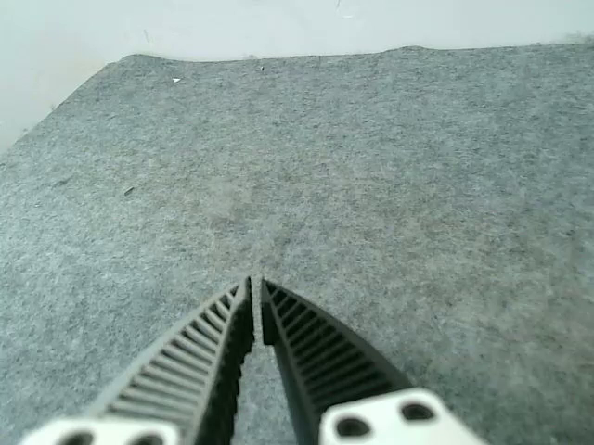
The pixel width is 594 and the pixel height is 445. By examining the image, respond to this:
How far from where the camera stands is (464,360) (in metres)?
0.196

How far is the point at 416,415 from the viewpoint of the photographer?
0.075m

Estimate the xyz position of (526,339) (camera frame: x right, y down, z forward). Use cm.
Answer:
(11.1, 5.7, 19.8)

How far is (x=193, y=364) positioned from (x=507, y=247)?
0.649ft

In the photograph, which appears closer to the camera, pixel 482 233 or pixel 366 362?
pixel 366 362

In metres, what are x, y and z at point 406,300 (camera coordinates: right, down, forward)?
(0.061, 0.042, 0.217)

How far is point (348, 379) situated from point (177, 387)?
0.114 ft

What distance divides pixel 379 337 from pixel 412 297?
0.094 feet

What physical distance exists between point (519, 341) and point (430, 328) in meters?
0.040

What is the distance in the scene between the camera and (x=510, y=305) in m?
0.210

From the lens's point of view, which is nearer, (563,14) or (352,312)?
(352,312)

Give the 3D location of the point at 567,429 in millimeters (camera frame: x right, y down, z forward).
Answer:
(115, 87, 174)

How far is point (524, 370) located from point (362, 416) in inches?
6.09

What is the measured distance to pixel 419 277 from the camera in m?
0.223

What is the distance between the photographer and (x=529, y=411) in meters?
0.180

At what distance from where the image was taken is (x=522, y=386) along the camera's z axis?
7.33 inches

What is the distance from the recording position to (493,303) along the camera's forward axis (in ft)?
0.693

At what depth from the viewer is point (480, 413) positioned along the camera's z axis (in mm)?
181

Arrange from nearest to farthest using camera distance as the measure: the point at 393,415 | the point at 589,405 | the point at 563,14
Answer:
1. the point at 393,415
2. the point at 589,405
3. the point at 563,14

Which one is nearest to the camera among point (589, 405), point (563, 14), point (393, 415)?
point (393, 415)

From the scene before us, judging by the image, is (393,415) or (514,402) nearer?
(393,415)

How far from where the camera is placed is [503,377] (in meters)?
0.189
